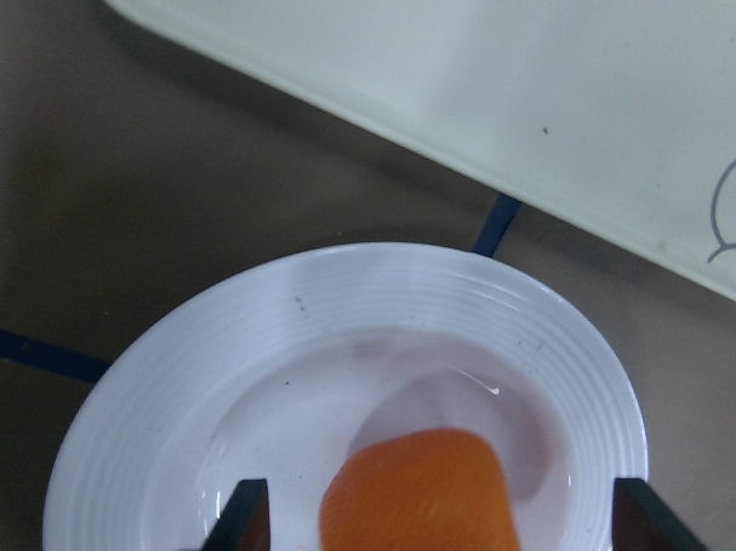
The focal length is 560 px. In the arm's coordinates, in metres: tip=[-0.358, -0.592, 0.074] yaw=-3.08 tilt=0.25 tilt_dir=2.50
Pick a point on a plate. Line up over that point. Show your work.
Plate: at (321, 354)
Spot straight below the gripper: (392, 398)
Offset right in the image ≈ -0.028 m
Offset up in the image ≈ 0.025 m
Image right, in the arm's axes = (cos(yaw), sin(yaw)) = (cos(-3.08), sin(-3.08)) = (-0.998, -0.062)
Image up, in the arm's axes = (-sin(yaw), cos(yaw)) = (0.062, -0.998)
Move = offset right × image right + offset up × image up = -0.028 × (-0.998, -0.062) + 0.025 × (0.062, -0.998) = (0.029, -0.023) m
New position = tip + move = (-0.358, -0.592) + (0.029, -0.023) = (-0.329, -0.615) m
Length of the move = √(0.029² + (-0.023)²) = 0.037 m
Lined up before the move (within 0.02 m)? 0.037 ≥ 0.02, so no
